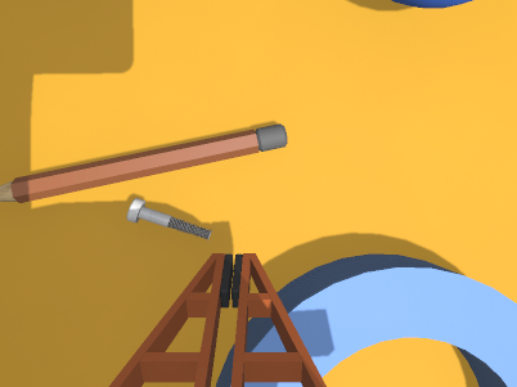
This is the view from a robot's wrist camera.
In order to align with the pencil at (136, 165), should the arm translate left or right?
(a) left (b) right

a

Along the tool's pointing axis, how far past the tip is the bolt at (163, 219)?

1.7 cm

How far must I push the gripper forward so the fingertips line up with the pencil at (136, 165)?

2.3 cm

